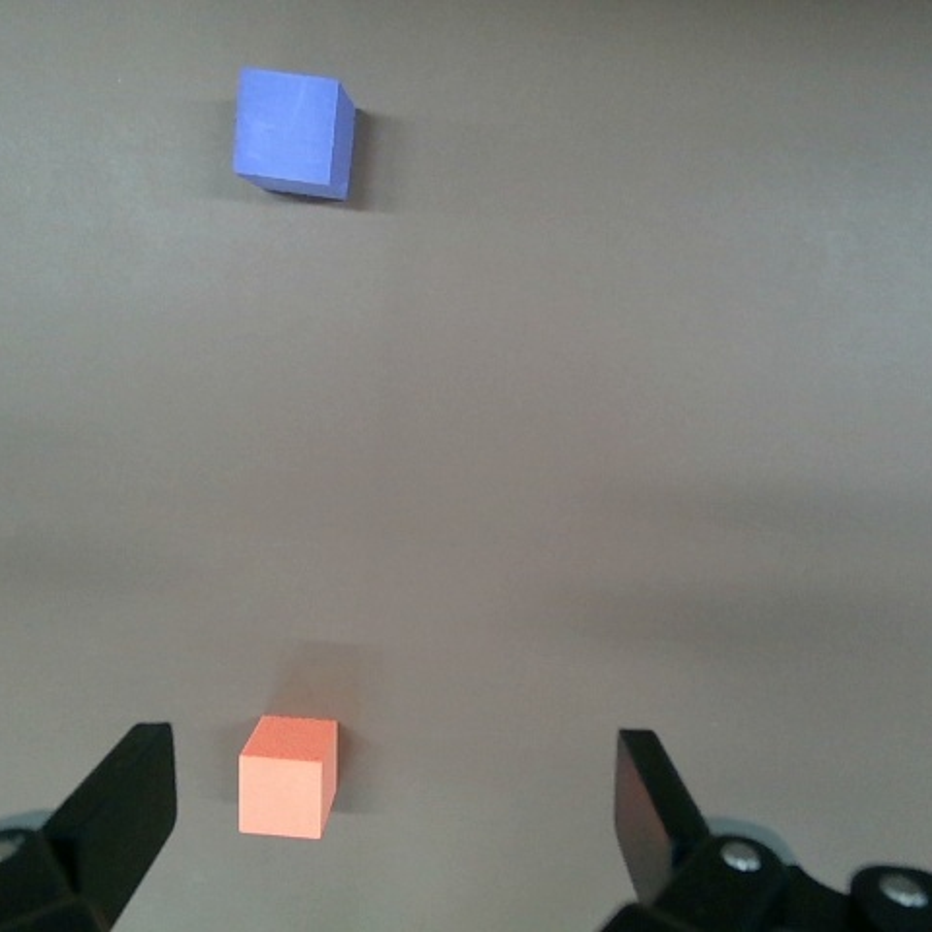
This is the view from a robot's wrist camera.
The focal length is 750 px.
<question>Bucketing x into two bins where bin 0 is the left half, which does the orange block at (x=288, y=758) fall in, column 0 or column 1?</question>
<answer>Column 0.</answer>
<question>Judged from the camera's view, is the sentence 'the orange block at (x=288, y=758) is not on the gripper's right' true or false?</question>
<answer>True.</answer>
<question>Would the centre of the photo get closer to the blue block at (x=294, y=117) if the blue block at (x=294, y=117) were nudged slightly leftward?</question>
<answer>No.</answer>
